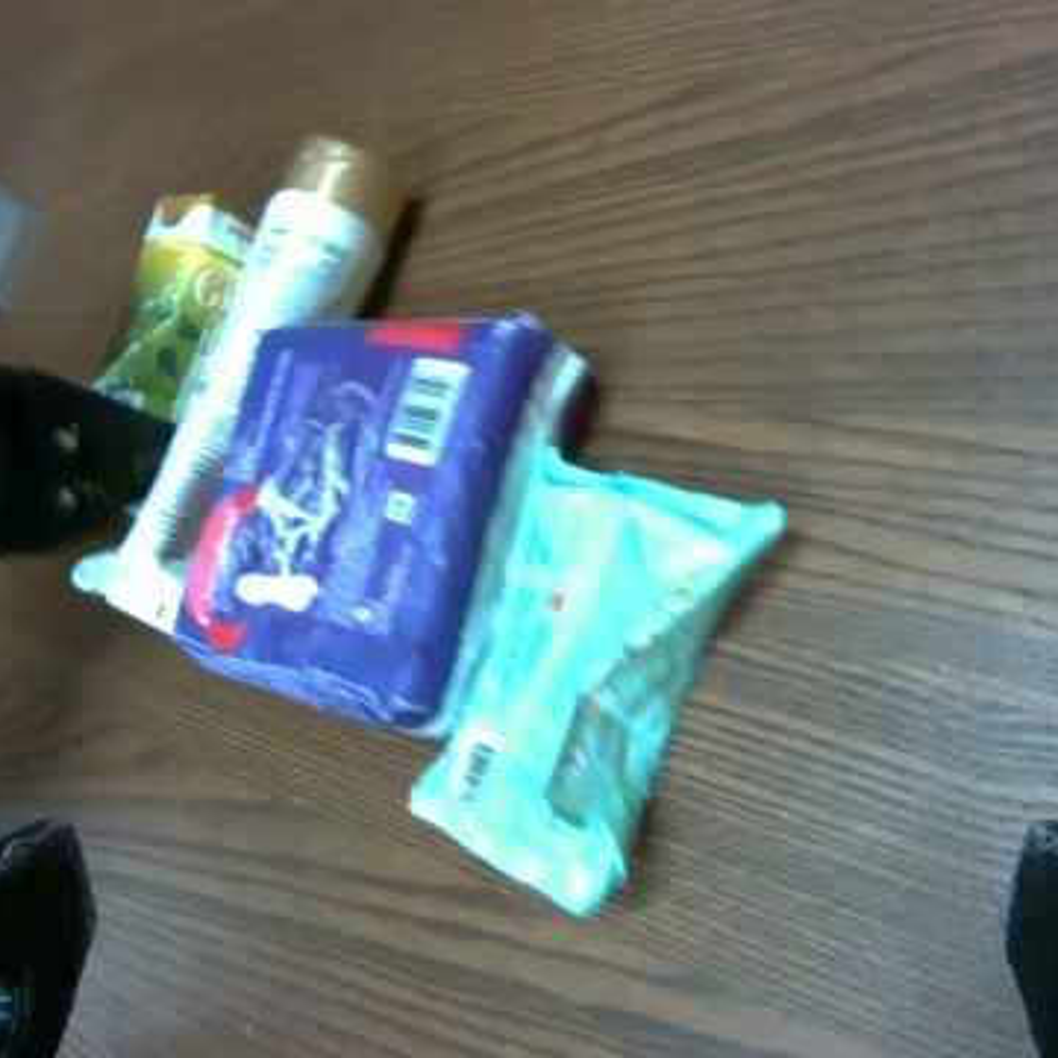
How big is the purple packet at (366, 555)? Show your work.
True span ≈ 12.3 cm
Edges: (321, 705), (437, 323)
Span in pixels = √((437 - 321)² + (705 - 323)²) = 399 px
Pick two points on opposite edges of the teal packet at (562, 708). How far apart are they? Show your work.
True span ≈ 12.1 cm
Edges: (492, 863), (663, 486)
Span in pixels = √((663 - 492)² + (863 - 486)²) = 414 px
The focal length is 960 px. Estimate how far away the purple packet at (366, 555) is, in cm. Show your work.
Depth = focal length · true span / span in pixels = 960 · 12.3 / 399 = 29.6 cm
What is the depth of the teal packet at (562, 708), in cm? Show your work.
Depth = focal length · true span / span in pixels = 960 · 12.1 / 414 = 28.1 cm
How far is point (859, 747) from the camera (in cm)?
25.4
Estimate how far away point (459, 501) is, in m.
0.28
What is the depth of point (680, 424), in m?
0.31
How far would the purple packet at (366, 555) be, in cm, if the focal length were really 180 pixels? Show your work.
Depth = focal length · true span / span in pixels = 180 · 12.3 / 399 = 5.5 cm
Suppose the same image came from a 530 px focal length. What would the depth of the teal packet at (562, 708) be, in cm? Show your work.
Depth = focal length · true span / span in pixels = 530 · 12.1 / 414 = 15.5 cm
